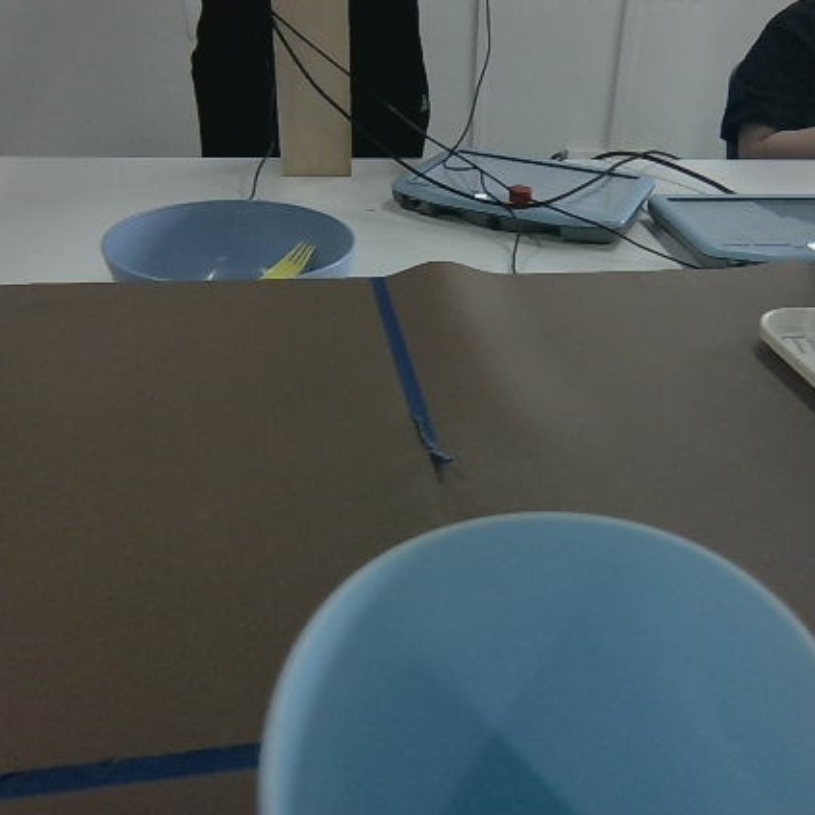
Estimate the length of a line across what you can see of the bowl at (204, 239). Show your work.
True span ≈ 19.6 cm
Edge pixels: (102, 243), (354, 236)
Apparent span = √((354 - 102)² + (243 - 236)²) = 252 px
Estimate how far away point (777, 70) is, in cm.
157.2
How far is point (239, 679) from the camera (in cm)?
32.1
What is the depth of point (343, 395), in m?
0.501
